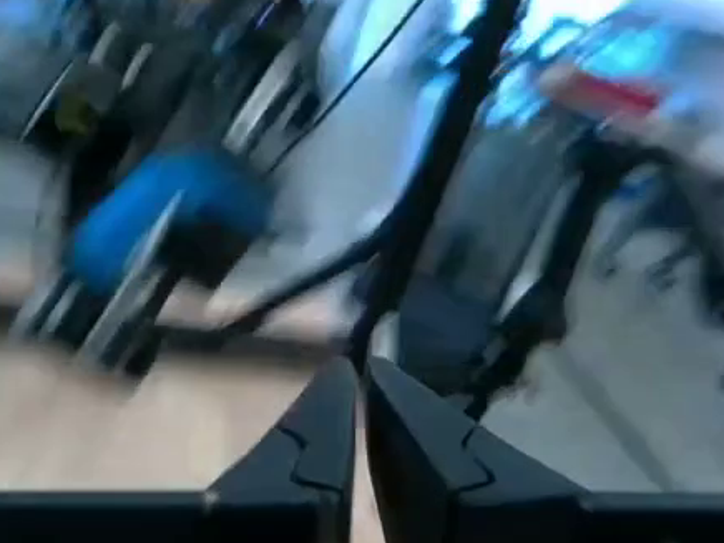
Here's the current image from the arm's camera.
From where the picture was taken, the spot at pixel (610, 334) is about 276 cm away.
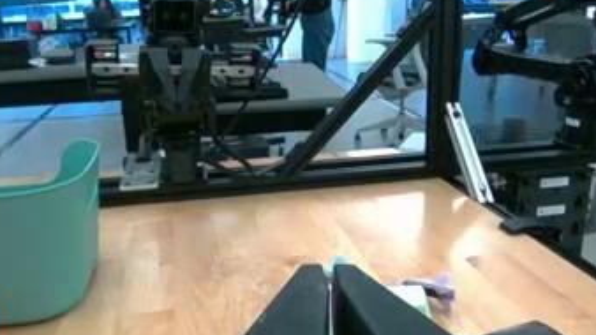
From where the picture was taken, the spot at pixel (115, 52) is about 60 cm away.
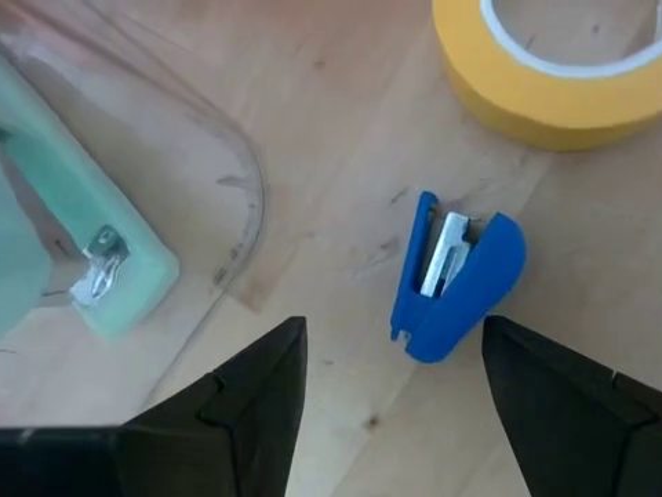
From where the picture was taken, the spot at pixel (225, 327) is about 14 cm away.
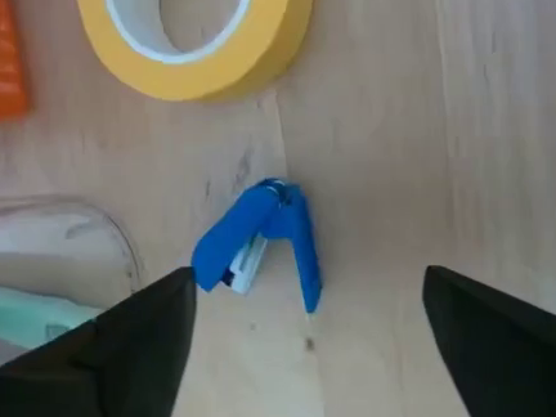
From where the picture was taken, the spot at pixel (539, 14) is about 10 cm away.
